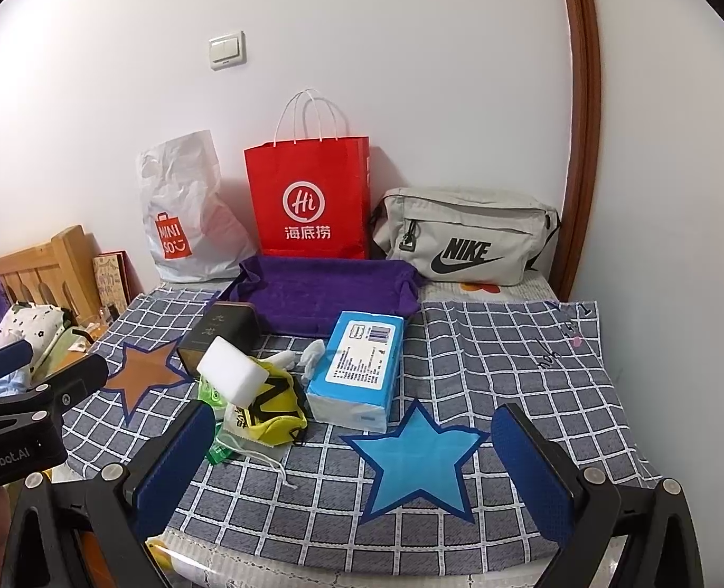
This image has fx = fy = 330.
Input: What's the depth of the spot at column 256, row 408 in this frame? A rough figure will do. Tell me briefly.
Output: Around 32 centimetres.
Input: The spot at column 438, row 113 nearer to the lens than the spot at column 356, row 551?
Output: No
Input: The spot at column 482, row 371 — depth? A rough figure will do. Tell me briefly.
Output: About 42 centimetres.
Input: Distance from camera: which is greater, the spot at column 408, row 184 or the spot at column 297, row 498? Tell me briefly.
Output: The spot at column 408, row 184 lies farther out.
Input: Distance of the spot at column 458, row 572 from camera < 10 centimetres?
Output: No
